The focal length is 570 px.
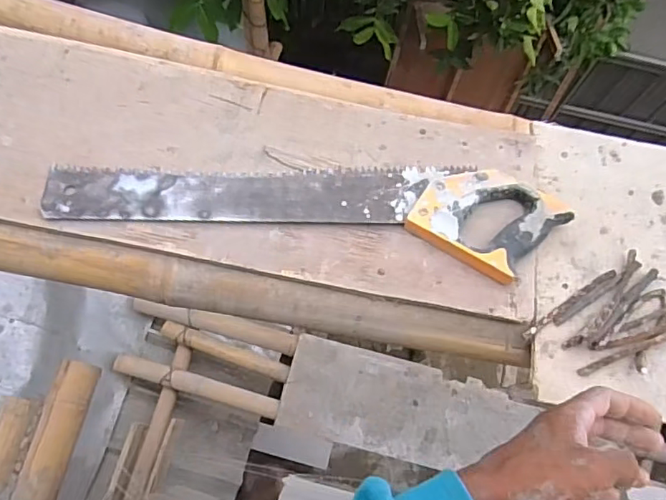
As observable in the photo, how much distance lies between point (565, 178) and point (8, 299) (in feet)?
6.706

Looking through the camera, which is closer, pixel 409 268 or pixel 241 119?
pixel 409 268

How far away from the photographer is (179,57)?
2.415 ft

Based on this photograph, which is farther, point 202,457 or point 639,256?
point 202,457

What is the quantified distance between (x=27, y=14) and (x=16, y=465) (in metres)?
1.171

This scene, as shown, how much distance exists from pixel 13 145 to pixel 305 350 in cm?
187.3

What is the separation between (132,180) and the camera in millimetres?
576

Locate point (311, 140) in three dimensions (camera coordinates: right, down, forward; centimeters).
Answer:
(-2.3, -12.1, 62.3)

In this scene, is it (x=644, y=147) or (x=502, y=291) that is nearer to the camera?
(x=502, y=291)

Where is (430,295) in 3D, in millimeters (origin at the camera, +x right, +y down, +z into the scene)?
(96, 45, 561)

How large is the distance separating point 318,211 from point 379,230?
6.5cm

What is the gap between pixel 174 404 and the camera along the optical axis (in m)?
2.362

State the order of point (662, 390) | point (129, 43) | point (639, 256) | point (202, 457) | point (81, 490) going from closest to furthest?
point (662, 390)
point (639, 256)
point (129, 43)
point (81, 490)
point (202, 457)

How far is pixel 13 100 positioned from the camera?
1.993 feet

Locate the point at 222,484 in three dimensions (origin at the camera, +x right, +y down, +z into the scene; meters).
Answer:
(-0.485, 1.029, 2.483)

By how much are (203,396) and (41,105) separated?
1984 mm

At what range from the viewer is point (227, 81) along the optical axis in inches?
25.54

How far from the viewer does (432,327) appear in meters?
0.582

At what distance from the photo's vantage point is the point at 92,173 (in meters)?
0.577

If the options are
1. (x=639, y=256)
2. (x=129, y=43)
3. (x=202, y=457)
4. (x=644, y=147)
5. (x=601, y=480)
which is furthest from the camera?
(x=202, y=457)

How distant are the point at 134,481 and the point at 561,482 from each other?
226.8cm

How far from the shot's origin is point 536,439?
35.7cm

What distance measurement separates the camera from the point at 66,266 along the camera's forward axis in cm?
57.2
